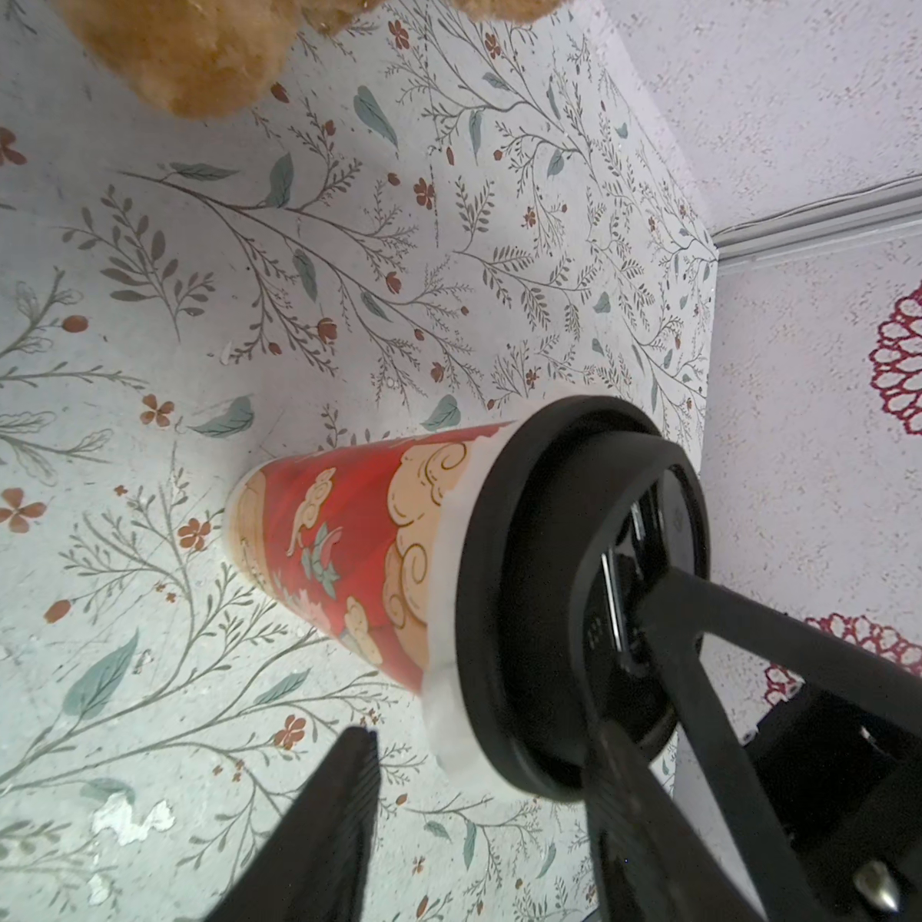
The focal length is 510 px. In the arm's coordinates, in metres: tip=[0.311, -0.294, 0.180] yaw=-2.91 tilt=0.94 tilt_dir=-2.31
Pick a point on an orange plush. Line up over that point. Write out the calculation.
Orange plush: at (198, 55)
Going straight down, the gripper lands at: (171, 592)
Offset right in the picture ~ -0.010 m (as if seen from straight overhead; perspective puts the point's pixel right of the landing spot)
Offset up in the picture ~ 0.172 m
Picture right, in the arm's axes = (cos(yaw), sin(yaw)) = (cos(-2.91), sin(-2.91)) = (-0.973, -0.230)
Picture up, in the arm's axes = (-sin(yaw), cos(yaw)) = (0.230, -0.973)
Move = offset right * picture right + offset up * picture up = -0.010 * (-0.973, -0.230) + 0.172 * (0.230, -0.973) = (0.049, -0.165) m
New position = tip + move = (0.311, -0.294) + (0.049, -0.165) = (0.360, -0.459) m
Length of the move = sqrt(0.049**2 + (-0.165)**2) = 0.172 m
Lined up already (within 0.02 m)? 0.172 >= 0.02, so no
